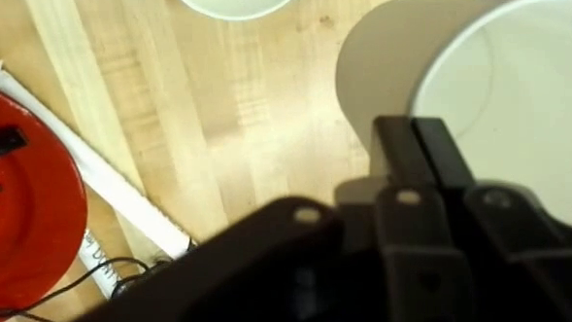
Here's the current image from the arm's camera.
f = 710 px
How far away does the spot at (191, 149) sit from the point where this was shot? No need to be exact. approx. 52 centimetres
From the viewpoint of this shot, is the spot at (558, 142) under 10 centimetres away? no
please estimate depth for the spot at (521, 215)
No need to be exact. approx. 12 centimetres
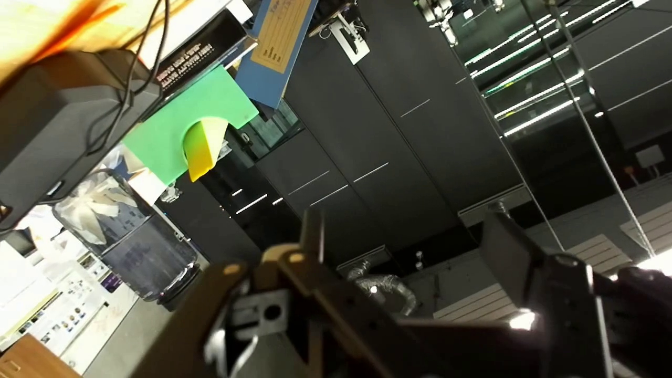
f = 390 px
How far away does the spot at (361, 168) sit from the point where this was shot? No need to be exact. approx. 572 centimetres
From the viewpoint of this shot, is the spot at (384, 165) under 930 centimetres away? yes
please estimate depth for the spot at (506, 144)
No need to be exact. approx. 518 centimetres
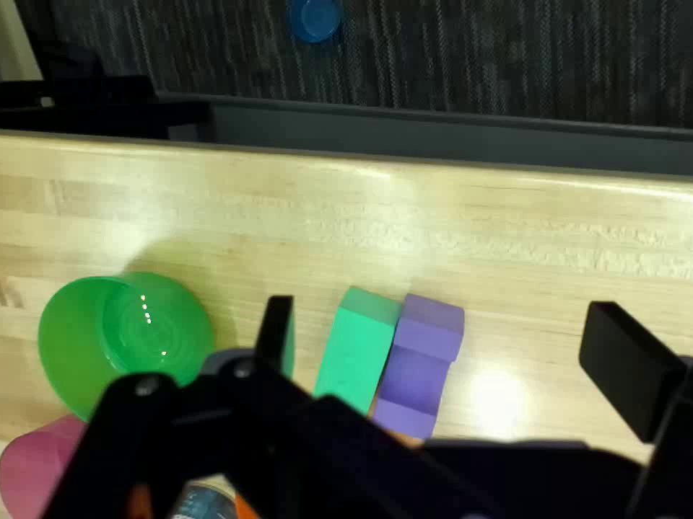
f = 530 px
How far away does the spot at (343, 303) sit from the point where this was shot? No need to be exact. approx. 32 centimetres
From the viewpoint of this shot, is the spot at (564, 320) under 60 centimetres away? yes
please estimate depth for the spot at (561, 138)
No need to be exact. approx. 120 centimetres
